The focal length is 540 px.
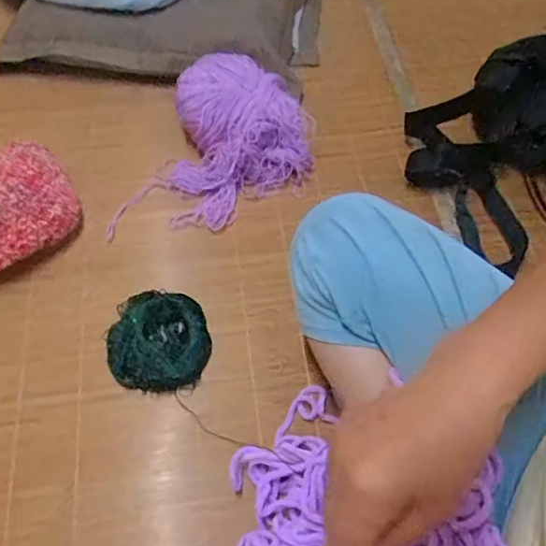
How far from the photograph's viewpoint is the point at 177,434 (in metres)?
0.554

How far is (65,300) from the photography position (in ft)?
2.039

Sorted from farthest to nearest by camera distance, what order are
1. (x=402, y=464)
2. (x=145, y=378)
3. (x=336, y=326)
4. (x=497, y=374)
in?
(x=145, y=378) → (x=336, y=326) → (x=497, y=374) → (x=402, y=464)

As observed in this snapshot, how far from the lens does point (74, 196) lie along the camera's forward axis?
66.8 cm

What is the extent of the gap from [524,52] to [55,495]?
0.718 metres

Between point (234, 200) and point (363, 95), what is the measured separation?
270 mm

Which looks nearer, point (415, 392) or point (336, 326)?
point (415, 392)

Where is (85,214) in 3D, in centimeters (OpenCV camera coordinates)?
(-23.9, -7.5, 68.6)

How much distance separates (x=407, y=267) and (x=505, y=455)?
166 millimetres

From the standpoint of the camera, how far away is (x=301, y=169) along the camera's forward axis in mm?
714

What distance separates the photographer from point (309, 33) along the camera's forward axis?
86.4 cm

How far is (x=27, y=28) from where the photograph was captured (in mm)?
756

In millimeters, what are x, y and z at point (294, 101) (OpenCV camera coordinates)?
(28, -228, 709)

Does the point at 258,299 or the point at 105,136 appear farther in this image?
the point at 105,136

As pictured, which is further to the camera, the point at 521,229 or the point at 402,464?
the point at 521,229

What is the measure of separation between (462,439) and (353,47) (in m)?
0.720

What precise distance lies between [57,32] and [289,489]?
68.6 centimetres

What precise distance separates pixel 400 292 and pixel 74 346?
1.166 feet

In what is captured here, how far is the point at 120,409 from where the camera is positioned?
56.4 centimetres

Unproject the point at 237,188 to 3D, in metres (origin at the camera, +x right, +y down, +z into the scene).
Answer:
(-0.046, -0.110, 0.695)

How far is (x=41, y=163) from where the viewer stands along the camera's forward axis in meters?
0.655

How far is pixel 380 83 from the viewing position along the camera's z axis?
801 millimetres

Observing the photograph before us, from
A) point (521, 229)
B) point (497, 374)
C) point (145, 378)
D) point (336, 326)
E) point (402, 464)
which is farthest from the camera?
point (521, 229)
